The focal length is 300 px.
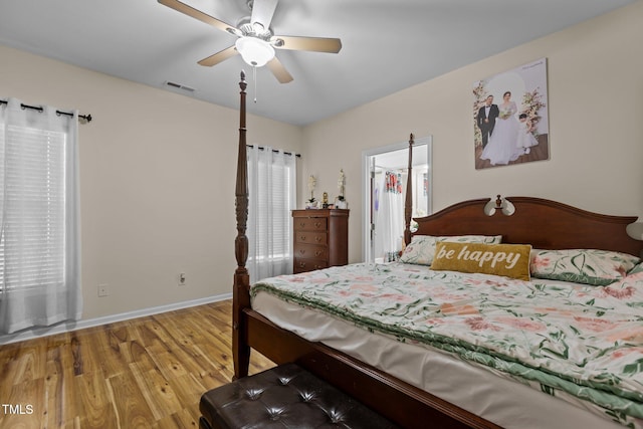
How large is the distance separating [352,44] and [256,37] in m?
0.92

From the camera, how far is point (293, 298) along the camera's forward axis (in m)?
1.61

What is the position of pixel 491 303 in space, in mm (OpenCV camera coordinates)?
(791, 416, 1395)

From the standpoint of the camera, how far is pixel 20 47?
8.76 feet

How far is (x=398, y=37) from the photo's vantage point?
2506 millimetres

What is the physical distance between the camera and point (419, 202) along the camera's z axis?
6734mm

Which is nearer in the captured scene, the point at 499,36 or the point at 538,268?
the point at 538,268

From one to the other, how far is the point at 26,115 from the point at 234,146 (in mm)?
2055

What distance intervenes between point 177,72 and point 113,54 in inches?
21.7

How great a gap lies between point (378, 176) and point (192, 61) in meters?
3.48

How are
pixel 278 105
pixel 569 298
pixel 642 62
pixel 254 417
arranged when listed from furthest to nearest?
pixel 278 105, pixel 642 62, pixel 569 298, pixel 254 417

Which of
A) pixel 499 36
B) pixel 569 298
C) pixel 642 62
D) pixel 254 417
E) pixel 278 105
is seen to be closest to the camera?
pixel 254 417

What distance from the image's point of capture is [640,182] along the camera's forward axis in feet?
6.86

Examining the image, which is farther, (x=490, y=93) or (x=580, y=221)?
(x=490, y=93)

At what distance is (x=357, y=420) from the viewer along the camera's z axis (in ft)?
3.38

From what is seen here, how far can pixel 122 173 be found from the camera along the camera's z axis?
326 centimetres

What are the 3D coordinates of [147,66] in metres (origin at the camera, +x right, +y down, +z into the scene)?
(-1.73, -1.47, 2.98)

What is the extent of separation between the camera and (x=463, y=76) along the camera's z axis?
3012mm

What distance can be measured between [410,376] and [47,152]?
355 centimetres

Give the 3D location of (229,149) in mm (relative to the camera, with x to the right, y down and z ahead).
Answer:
(-1262, -897, 4121)

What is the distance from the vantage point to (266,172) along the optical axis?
4422mm

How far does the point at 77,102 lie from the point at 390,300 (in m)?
3.53

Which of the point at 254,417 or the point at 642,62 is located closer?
the point at 254,417
